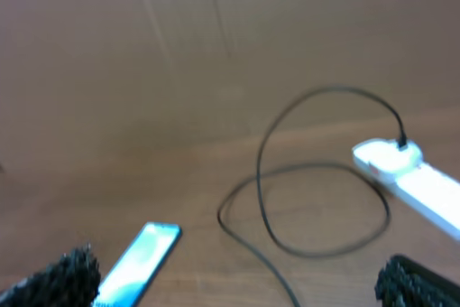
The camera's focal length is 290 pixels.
sideways offset the phone vs gripper
=> 6.4 in to the left
Based on the hand-eye camera, up or down to aim at the phone?
=> down
